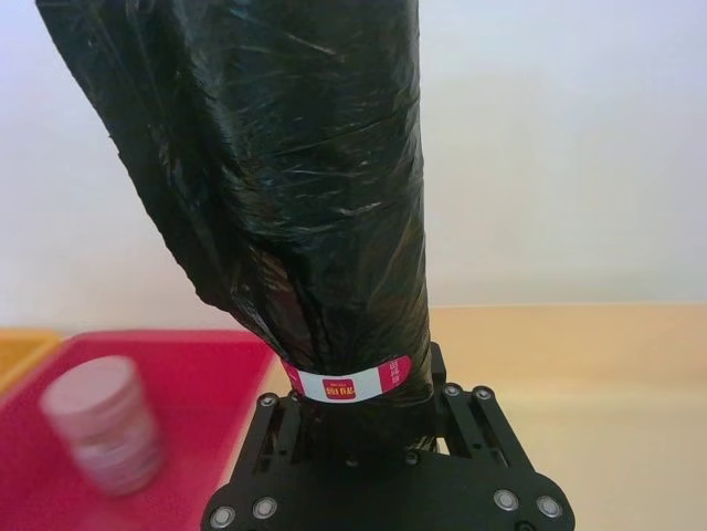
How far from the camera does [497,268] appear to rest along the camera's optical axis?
38.8 cm

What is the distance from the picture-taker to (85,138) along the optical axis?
36.8 cm

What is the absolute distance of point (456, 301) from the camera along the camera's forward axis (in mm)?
407

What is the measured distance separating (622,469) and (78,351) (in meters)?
0.40

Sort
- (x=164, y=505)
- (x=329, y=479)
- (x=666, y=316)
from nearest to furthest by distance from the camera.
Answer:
1. (x=329, y=479)
2. (x=164, y=505)
3. (x=666, y=316)

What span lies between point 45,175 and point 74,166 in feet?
0.10

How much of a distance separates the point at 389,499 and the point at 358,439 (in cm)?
1.8

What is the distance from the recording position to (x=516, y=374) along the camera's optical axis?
346mm

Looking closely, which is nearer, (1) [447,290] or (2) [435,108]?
(2) [435,108]

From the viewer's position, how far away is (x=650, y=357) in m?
0.33

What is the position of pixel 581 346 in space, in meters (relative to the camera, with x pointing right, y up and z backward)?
(0.174, -0.062, -0.330)

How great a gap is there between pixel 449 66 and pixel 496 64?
34 mm

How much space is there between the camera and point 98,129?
14.32 inches

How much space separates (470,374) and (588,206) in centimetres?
16.9

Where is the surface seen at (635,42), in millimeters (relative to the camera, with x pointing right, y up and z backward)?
(196, 155, -299)

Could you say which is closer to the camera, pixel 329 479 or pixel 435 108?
pixel 329 479

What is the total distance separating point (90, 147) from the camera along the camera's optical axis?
37.2 cm

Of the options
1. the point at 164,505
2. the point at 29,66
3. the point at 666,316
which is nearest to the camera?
the point at 164,505

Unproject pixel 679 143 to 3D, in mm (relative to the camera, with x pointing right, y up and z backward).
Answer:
(246, 92, -325)

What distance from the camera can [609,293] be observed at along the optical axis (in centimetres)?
38.7

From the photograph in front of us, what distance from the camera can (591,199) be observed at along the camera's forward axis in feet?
1.16

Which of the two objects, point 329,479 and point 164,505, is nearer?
point 329,479

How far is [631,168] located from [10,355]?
0.52 meters
